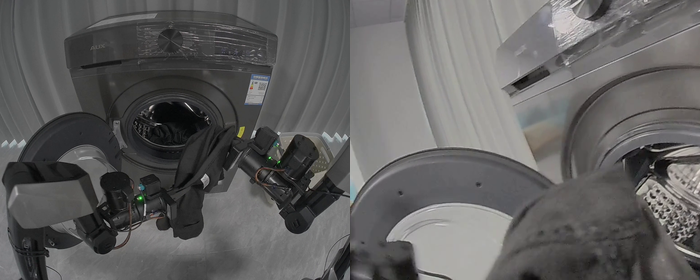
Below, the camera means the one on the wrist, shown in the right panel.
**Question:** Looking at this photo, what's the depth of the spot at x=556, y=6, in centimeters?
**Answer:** 28.8 cm

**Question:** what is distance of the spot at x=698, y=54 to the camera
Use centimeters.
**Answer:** 16.1 cm

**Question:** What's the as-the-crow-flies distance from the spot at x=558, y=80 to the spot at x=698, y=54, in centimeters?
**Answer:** 20.5 cm

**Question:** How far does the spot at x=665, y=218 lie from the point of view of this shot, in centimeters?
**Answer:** 54.0 cm

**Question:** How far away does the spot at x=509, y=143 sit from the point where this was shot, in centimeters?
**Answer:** 152.9 cm

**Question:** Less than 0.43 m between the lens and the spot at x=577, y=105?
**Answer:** Yes

